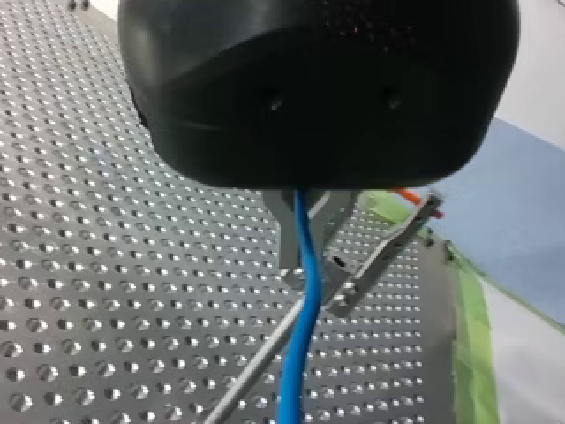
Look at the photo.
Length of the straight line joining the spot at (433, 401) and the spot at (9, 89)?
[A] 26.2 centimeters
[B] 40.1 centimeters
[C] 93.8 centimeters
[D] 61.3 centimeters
B
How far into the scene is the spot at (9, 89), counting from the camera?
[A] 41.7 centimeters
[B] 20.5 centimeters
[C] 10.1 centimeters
A
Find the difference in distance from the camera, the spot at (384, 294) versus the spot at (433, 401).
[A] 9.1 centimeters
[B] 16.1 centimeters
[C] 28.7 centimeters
A
